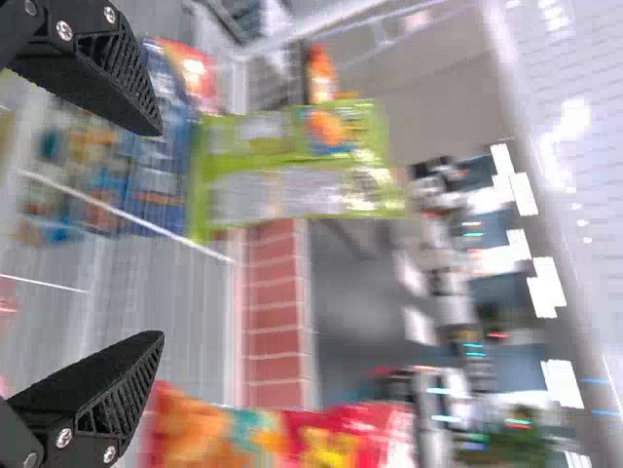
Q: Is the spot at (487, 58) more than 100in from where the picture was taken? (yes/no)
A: No.
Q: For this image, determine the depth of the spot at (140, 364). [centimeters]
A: 12.5cm.
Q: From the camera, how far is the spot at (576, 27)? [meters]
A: 0.383m.
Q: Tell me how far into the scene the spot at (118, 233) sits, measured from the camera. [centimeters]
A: 44.8cm.
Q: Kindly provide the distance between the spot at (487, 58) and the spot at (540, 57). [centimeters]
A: 163.6cm.
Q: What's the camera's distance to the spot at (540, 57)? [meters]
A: 0.388m.
